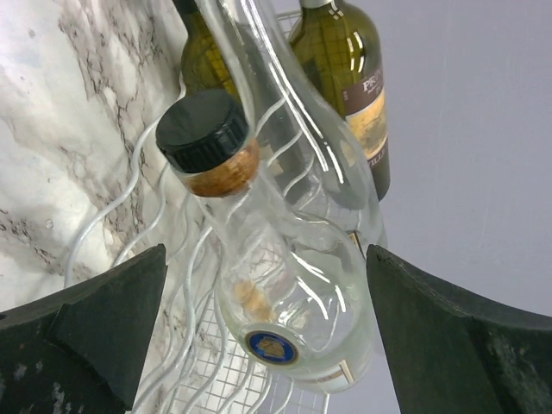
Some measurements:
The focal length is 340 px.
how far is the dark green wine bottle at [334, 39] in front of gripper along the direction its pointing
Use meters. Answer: 0.162 m
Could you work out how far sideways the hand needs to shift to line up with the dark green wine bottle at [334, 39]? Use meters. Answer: 0.046 m right
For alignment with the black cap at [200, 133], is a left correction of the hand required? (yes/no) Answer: Yes
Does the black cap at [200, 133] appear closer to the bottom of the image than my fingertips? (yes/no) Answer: No
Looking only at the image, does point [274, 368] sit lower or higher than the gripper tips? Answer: Lower
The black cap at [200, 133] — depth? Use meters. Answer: 0.098 m
